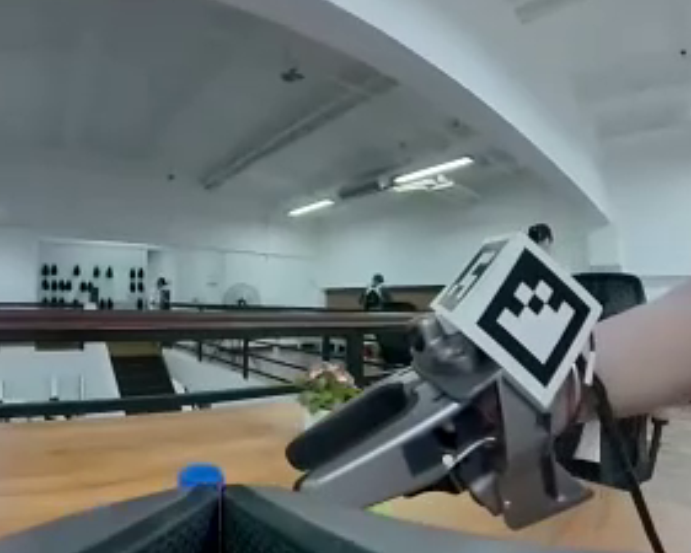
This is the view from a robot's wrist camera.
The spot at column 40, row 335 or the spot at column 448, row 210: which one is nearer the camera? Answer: The nearer one is the spot at column 40, row 335.
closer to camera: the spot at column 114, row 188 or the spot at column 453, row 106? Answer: I'd say the spot at column 453, row 106.
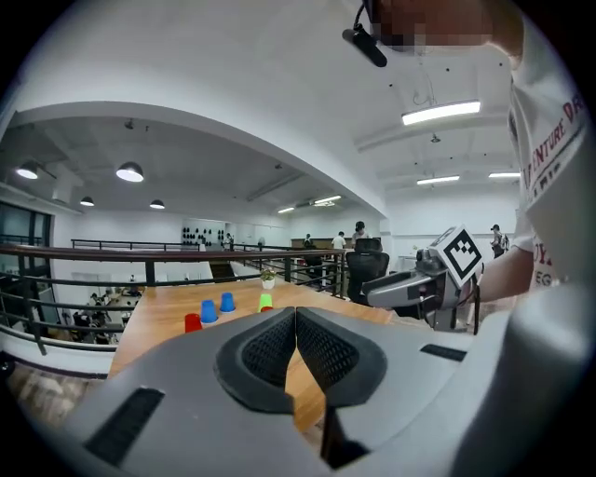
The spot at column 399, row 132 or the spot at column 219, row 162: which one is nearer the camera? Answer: The nearer one is the spot at column 399, row 132.
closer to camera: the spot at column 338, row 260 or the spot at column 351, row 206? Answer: I'd say the spot at column 338, row 260.
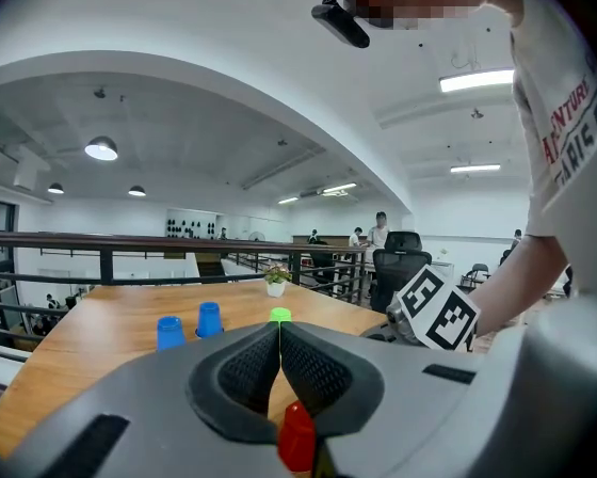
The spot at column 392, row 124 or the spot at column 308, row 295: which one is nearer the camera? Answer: The nearer one is the spot at column 308, row 295.
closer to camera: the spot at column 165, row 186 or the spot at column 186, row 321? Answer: I'd say the spot at column 186, row 321.
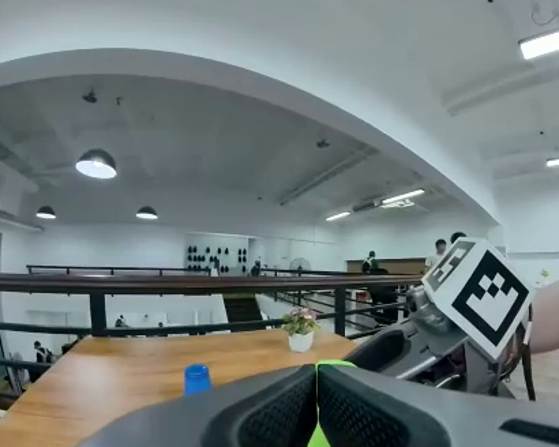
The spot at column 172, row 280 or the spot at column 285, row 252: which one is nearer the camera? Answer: The nearer one is the spot at column 172, row 280.
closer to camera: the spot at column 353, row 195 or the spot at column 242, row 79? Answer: I'd say the spot at column 242, row 79.
